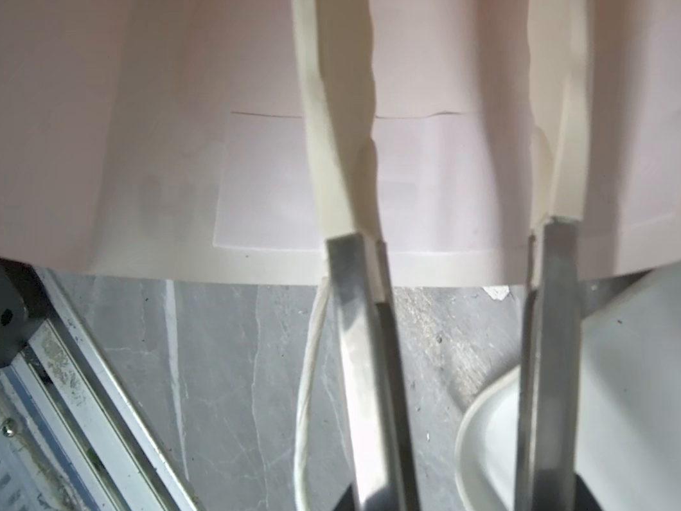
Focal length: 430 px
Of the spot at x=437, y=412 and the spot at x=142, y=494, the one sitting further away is the spot at x=142, y=494.
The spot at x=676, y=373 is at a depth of 12.6 centimeters.
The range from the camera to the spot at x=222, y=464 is 24.5 centimeters.
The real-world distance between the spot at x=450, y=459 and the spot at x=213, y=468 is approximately 12.9 centimeters.
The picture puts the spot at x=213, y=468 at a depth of 24.8 centimeters.
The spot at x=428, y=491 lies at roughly 18.5 centimeters from the camera.
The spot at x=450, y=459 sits 17.8 centimeters from the camera.
